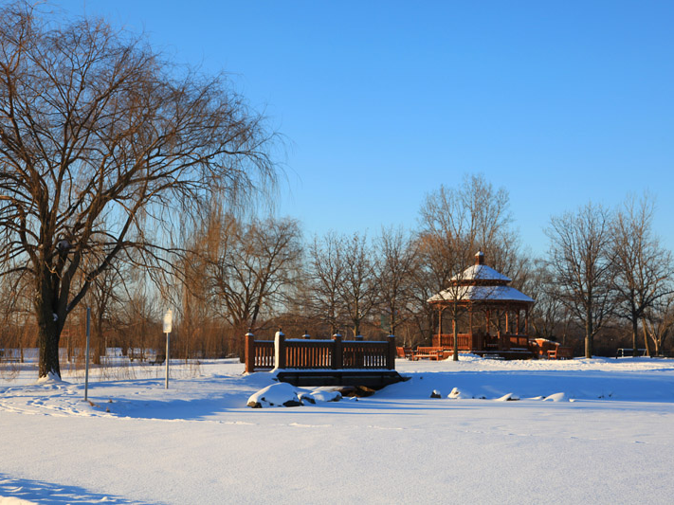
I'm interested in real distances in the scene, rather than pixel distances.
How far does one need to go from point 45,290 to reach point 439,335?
24.0 meters

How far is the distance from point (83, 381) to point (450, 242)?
2729cm

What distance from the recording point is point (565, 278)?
142ft

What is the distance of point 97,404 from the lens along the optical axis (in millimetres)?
13909

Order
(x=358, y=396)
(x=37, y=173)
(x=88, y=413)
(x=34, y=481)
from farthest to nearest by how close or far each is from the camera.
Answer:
(x=358, y=396)
(x=37, y=173)
(x=88, y=413)
(x=34, y=481)

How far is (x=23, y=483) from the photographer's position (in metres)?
6.52

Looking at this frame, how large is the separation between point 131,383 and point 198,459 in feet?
36.8

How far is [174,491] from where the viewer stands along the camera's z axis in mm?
6201

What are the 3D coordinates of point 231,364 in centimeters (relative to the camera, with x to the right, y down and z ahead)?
(-547, 582, 3640)

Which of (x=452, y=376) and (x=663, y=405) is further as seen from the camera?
(x=452, y=376)

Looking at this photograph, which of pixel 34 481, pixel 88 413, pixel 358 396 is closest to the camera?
pixel 34 481

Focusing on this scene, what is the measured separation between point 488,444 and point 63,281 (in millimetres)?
12260

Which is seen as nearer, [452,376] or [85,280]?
[85,280]

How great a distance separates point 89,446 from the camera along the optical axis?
8837 millimetres

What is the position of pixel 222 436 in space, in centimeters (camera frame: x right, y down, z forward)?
(-160, 257, 978)

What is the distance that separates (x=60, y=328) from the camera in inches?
695

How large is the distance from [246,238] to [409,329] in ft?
57.2

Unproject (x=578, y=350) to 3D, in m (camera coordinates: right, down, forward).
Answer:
(21.08, 8.52, 60.38)

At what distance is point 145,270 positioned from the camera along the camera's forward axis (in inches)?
669

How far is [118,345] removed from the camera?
2590 cm

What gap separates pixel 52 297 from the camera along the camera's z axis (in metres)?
17.7

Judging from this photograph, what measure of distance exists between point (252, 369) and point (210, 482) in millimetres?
15058

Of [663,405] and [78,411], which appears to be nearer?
[78,411]
